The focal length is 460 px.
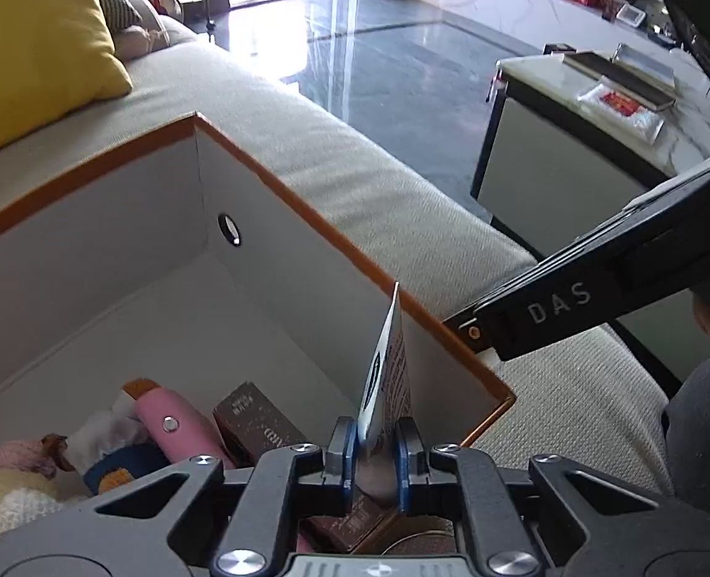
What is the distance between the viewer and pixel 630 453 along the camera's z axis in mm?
262

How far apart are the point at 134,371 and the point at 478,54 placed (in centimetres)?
200.0

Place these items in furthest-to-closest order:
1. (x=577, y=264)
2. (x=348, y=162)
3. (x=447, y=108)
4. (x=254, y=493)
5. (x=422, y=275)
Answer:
(x=447, y=108), (x=348, y=162), (x=422, y=275), (x=577, y=264), (x=254, y=493)

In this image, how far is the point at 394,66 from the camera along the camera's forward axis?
1.629 m

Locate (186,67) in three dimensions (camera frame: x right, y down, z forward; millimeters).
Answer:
(-247, -324, 592)

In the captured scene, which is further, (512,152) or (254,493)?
(512,152)

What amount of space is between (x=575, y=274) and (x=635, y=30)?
7.108 feet

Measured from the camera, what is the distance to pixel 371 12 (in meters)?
2.099

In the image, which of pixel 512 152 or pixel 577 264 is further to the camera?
pixel 512 152

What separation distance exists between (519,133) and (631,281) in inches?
28.12

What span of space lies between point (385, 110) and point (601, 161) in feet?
2.932

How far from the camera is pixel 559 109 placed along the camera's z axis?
25.23 inches

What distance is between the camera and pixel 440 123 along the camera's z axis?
52.96 inches

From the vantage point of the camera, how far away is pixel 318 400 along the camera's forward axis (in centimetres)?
26.5

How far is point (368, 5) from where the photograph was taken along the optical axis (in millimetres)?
2187

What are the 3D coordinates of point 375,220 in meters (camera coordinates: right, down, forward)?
(0.017, -0.056, 0.382)

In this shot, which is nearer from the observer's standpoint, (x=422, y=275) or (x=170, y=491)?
(x=170, y=491)

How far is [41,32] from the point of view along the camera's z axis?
0.429m

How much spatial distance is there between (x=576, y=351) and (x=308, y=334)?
0.205m

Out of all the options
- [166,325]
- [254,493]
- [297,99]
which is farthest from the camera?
[297,99]

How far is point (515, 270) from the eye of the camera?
1.246 feet

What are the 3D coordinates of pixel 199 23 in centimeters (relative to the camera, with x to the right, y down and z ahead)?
(-75.5, -127.3, 187.4)

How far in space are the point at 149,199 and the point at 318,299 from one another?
0.118 m
